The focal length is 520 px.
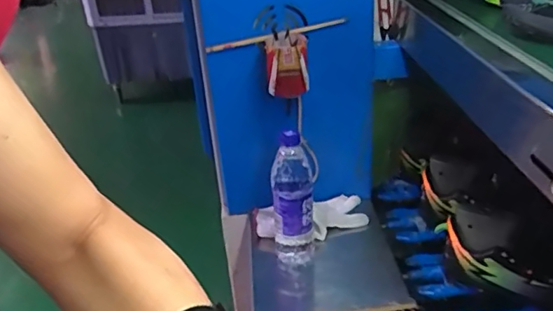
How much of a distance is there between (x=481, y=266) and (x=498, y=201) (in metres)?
0.13

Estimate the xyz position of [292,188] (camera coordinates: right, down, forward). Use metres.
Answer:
(0.026, 0.051, 0.813)

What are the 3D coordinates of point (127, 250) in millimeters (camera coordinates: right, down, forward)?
(-98, 63, 356)

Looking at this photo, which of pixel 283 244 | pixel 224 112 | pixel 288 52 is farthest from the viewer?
pixel 224 112

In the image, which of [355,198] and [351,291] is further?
[355,198]

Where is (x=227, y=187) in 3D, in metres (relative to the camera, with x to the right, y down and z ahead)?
(-0.091, 0.060, 1.001)

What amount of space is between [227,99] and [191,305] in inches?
25.34

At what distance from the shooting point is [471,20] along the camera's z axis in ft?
2.25

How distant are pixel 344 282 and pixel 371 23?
17.27 inches

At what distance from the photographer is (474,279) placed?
2.586 ft

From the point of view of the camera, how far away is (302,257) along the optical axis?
855mm

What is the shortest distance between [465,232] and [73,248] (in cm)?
60.1

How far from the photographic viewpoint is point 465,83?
609 millimetres

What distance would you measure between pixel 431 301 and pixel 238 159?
0.42 meters

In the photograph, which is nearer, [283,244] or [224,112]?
[283,244]

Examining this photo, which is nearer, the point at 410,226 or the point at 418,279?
the point at 418,279

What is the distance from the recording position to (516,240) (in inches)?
29.33

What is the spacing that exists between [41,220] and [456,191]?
0.73 metres

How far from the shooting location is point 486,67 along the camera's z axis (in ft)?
1.80

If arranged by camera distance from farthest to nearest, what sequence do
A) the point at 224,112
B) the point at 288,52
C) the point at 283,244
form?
the point at 224,112 > the point at 283,244 > the point at 288,52

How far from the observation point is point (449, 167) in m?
0.92

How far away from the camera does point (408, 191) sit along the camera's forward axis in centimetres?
106.7

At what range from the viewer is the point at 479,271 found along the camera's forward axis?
0.78 m
